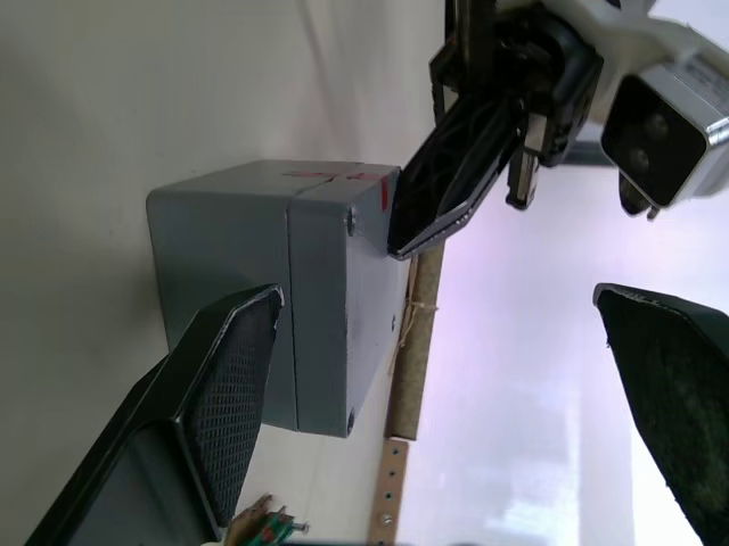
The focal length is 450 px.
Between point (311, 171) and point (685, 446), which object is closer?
point (685, 446)

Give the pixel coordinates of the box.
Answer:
(222,256)

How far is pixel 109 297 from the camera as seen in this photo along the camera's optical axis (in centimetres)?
10.1

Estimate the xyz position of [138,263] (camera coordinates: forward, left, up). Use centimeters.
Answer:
(10.8, 5.5, 0.2)

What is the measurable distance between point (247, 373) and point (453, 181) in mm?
93

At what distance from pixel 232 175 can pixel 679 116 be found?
135 millimetres

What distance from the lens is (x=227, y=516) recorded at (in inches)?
2.70

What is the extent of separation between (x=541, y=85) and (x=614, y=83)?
27mm

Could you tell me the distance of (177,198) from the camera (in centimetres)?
10.5

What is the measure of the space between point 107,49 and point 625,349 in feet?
0.403

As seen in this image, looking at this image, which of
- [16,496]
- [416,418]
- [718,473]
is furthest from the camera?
[416,418]

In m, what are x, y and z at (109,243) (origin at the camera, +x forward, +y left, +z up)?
(0.099, 0.057, 0.006)

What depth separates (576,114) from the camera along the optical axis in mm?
155

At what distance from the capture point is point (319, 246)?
10.1 centimetres

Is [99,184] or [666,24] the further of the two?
[666,24]

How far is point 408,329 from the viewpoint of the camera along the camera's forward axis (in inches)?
25.40

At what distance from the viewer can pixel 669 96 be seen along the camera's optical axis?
13.6cm

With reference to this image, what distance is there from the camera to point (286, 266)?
0.337ft
